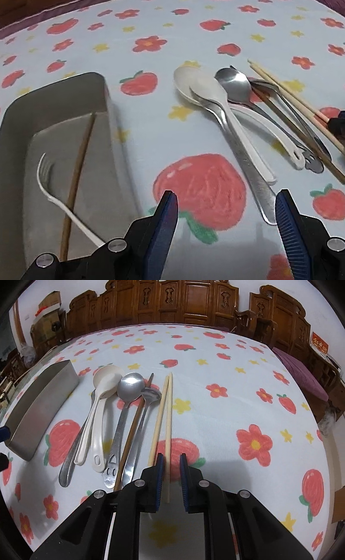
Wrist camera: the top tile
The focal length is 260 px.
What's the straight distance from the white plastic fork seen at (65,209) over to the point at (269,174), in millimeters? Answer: I'd say 183 mm.
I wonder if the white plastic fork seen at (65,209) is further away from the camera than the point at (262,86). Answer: No.
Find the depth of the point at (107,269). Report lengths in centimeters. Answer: I'd estimate 7.1 cm.
